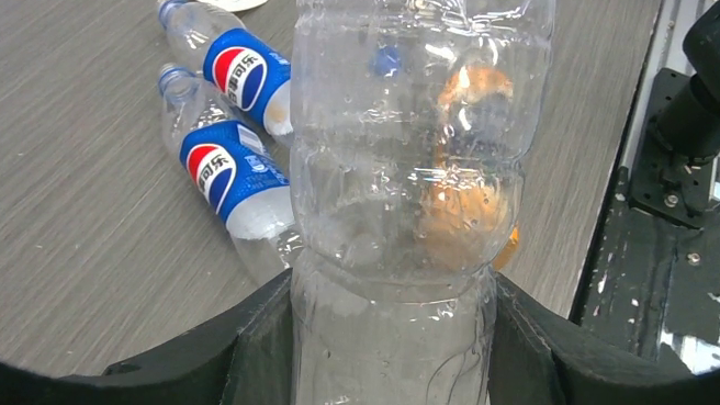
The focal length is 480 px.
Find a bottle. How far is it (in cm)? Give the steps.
Location: (215, 47)
Endpoints: (216, 83), (253, 36)
Span in the image = sqrt((253 - 216)^2 + (83 - 36)^2) = 60 px
Physical span: about 4.9 cm
Distance = focal length * physical span / span in the image = 480 * 4.9 / 60 = 39.2 cm
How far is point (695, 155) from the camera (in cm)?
43.7
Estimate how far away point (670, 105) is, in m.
0.439
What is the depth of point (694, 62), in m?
0.385
